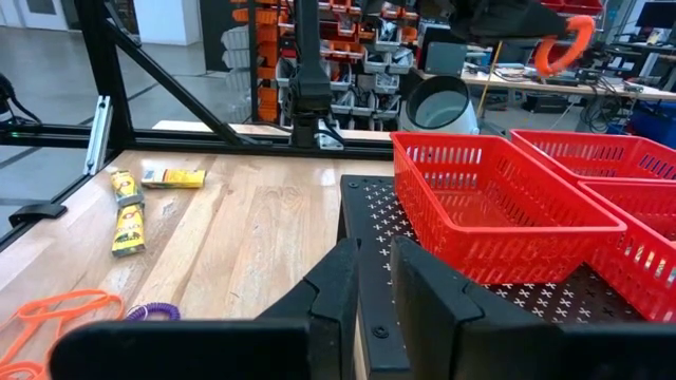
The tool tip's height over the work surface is 22 cm.
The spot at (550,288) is 13 cm above the work surface.
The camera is 29 cm above the work surface.
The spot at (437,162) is 17 cm above the work surface.
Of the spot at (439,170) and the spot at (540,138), the spot at (439,170) is lower.
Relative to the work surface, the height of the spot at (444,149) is 18 cm.
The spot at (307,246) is 0 cm above the work surface.
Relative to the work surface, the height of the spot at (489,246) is 18 cm.
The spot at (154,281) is 0 cm above the work surface.
